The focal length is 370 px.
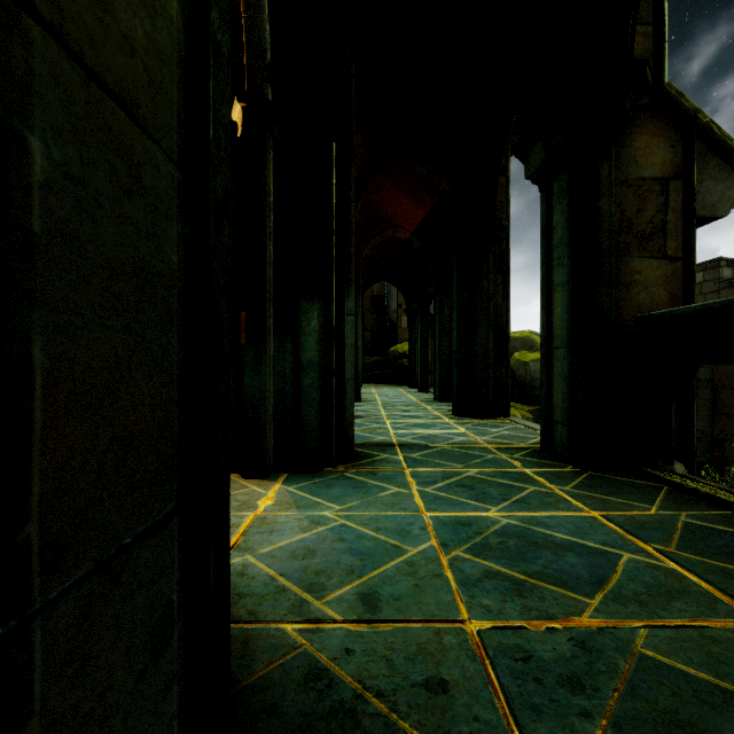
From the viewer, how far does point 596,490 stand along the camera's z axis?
104 inches

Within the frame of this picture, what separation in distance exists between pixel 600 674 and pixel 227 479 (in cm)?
120

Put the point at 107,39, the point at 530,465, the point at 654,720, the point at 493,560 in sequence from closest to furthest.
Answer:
the point at 107,39 → the point at 654,720 → the point at 493,560 → the point at 530,465

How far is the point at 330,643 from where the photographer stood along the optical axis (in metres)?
1.17

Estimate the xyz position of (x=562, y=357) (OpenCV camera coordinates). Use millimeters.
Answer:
(1862, -93, 3494)

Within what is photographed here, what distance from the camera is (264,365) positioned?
9.60 ft

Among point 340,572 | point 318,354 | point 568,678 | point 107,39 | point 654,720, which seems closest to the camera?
point 107,39

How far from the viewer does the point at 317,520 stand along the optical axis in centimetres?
211

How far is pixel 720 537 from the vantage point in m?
1.89

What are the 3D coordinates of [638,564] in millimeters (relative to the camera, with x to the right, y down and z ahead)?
(1215, 886, 1644)

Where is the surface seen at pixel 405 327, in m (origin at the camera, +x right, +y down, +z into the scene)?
(2.21, -2.28, 21.16)

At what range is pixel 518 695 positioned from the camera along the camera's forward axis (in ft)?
3.27

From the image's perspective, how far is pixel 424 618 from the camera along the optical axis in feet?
4.20

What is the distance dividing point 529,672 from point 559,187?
388cm

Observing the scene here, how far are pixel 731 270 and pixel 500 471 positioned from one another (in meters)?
15.5

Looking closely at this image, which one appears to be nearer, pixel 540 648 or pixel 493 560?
pixel 540 648

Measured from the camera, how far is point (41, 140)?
1.38 ft

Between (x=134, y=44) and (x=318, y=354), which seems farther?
(x=318, y=354)

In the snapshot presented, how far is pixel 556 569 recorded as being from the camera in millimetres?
1605

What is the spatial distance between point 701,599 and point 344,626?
1.36 metres

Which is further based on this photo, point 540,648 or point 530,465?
point 530,465

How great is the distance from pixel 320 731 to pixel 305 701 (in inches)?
3.7

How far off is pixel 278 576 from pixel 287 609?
0.23 meters
